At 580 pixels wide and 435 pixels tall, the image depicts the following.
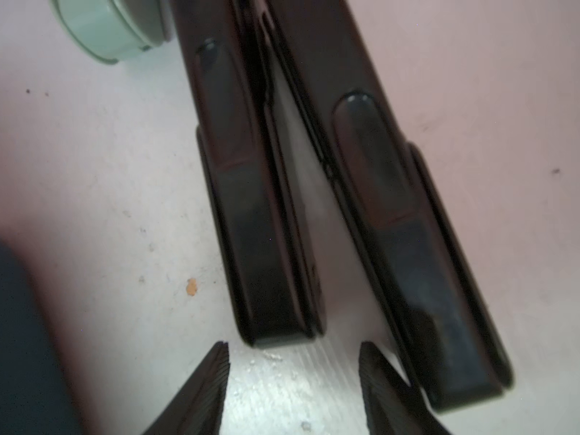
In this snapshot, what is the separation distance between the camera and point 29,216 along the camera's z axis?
5.08 inches

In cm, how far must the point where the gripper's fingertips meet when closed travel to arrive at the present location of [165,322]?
6.5

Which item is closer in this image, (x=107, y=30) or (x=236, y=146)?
(x=236, y=146)

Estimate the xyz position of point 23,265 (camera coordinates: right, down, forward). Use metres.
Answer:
(-0.141, 0.024, 0.131)

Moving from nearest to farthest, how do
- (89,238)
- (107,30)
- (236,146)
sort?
(236,146) → (107,30) → (89,238)

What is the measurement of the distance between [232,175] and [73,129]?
107mm

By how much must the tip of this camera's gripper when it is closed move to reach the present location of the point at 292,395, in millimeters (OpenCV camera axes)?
(-1, 22, 10)

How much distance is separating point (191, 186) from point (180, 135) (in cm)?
2.2

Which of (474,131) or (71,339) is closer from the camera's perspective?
(474,131)

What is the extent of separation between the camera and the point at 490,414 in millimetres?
91

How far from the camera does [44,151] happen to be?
4.95 inches

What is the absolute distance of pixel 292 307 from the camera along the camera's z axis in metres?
0.072

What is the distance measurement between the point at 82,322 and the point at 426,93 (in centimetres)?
18.6

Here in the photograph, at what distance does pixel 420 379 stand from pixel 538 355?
0.056 meters

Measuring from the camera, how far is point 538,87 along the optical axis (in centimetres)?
8.5

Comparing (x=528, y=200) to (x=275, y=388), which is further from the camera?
(x=275, y=388)

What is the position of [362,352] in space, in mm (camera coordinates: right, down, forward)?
(28, 48, 93)

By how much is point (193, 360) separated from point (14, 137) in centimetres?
14.2

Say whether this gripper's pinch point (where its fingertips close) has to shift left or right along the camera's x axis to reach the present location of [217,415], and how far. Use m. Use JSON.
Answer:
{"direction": "left", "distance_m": 0.027}

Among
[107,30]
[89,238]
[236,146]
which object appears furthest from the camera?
[89,238]

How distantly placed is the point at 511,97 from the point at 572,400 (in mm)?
104

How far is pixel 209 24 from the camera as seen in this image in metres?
0.071

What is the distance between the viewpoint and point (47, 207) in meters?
0.127

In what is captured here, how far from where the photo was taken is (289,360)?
0.105 metres

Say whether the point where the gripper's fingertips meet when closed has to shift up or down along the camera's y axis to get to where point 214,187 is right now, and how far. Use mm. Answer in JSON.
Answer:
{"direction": "up", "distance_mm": 59}

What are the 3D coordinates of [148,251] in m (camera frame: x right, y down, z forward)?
(-0.067, 0.015, 0.116)

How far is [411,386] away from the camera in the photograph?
73 millimetres
